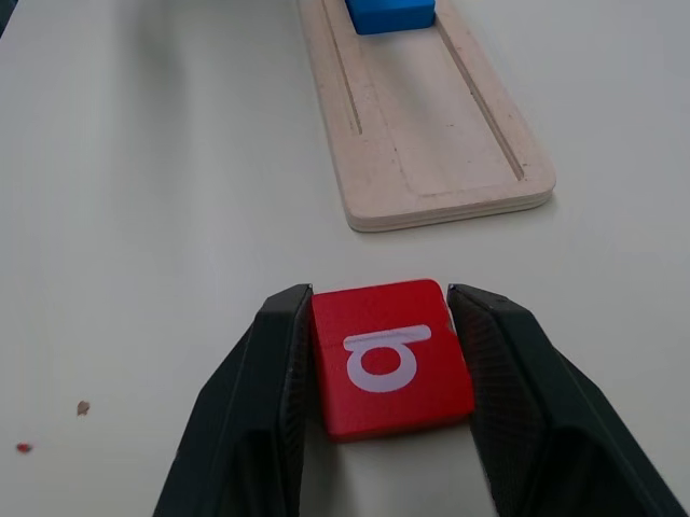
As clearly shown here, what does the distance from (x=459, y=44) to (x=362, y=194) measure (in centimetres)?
7.6

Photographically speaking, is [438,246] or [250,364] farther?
[438,246]

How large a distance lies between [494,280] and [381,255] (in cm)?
2.9

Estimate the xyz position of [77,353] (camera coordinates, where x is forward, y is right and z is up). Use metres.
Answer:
(0.098, -0.061, -0.022)

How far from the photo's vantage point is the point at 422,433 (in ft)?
0.284

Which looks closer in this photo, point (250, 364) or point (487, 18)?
point (250, 364)

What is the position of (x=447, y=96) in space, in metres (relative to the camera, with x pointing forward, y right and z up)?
(0.139, 0.035, 0.053)

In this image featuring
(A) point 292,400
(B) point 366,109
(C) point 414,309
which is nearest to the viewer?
(A) point 292,400

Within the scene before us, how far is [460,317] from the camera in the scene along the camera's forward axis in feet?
0.294

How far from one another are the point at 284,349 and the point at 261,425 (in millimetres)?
14

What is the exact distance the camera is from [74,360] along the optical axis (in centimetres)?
9.7

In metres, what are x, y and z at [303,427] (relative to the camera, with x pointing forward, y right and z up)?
(0.084, -0.007, -0.033)

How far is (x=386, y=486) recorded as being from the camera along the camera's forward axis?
0.082 m

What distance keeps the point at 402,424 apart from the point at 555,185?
84mm

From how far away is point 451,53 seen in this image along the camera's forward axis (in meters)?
0.150

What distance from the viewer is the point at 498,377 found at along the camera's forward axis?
0.070 m

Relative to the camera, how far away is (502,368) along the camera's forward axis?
6.9 cm

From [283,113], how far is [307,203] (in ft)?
0.128

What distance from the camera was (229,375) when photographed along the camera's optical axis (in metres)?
0.066

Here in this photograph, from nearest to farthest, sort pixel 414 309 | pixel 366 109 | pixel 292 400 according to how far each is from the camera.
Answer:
pixel 292 400, pixel 414 309, pixel 366 109

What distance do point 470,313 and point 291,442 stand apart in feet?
0.136

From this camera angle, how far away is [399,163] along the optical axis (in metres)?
0.121
